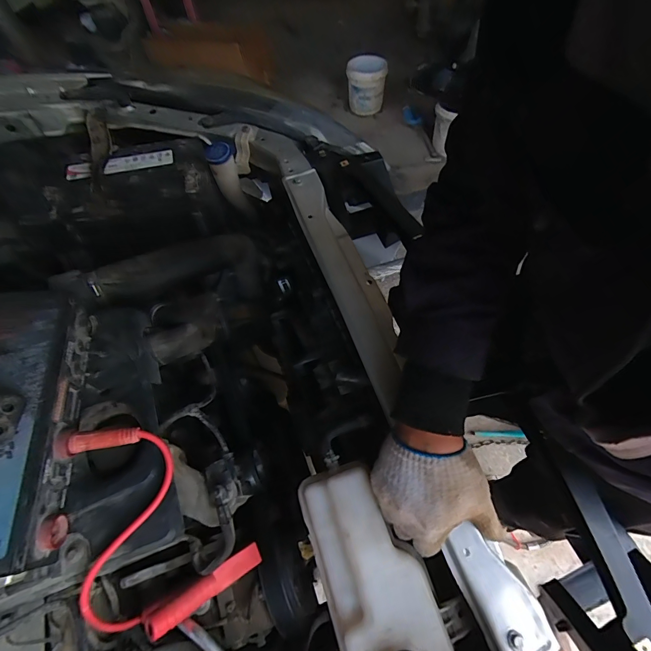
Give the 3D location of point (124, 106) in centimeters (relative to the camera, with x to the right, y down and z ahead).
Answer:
(-39.3, -42.7, 70.9)

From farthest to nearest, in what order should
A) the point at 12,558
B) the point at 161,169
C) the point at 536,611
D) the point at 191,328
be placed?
the point at 161,169, the point at 191,328, the point at 536,611, the point at 12,558

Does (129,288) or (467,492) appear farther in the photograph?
(129,288)

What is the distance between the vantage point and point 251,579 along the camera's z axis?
1.564 ft

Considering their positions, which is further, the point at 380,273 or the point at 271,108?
the point at 380,273

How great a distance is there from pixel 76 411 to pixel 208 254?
0.32 meters

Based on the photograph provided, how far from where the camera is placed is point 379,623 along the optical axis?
373mm

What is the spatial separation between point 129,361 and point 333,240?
343mm

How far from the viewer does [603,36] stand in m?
0.19

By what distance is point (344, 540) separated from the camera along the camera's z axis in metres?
0.41

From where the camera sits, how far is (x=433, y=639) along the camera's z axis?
1.208 feet

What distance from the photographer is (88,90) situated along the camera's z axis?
73.5cm

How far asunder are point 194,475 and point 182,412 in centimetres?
8.3

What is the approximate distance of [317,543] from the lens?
427mm

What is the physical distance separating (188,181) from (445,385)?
537 millimetres

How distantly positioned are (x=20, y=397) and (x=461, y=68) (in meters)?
2.17

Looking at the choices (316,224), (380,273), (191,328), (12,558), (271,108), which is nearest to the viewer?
(12,558)

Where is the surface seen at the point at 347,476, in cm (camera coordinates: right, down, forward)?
(2.6, 17.9, 43.1)

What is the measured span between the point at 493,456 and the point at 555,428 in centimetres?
97.3

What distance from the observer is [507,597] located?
0.36 meters

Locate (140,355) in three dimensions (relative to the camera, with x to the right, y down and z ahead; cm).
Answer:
(-25.1, 4.1, 49.3)

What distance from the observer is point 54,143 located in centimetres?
76.0

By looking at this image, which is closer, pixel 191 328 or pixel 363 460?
pixel 363 460
